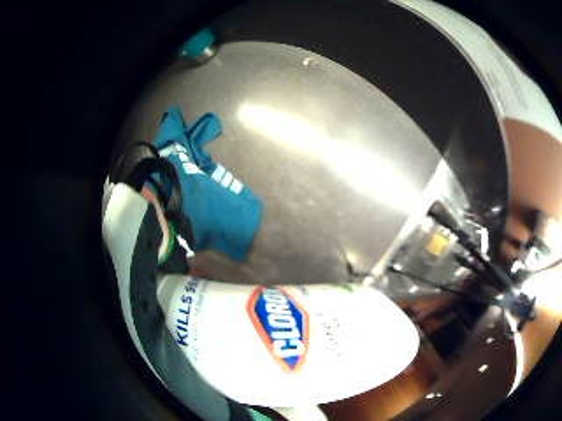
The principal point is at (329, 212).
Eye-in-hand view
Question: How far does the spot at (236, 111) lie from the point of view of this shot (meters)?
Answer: I'd say 0.192 m.

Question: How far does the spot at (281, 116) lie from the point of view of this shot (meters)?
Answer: I'd say 0.219 m.

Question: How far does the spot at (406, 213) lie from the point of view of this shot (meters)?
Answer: I'd say 0.352 m.

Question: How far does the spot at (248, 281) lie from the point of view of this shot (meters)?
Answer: I'd say 0.322 m.

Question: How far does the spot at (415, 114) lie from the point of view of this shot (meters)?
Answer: I'd say 0.236 m.

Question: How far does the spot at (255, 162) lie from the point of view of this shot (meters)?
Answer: I'd say 0.239 m.

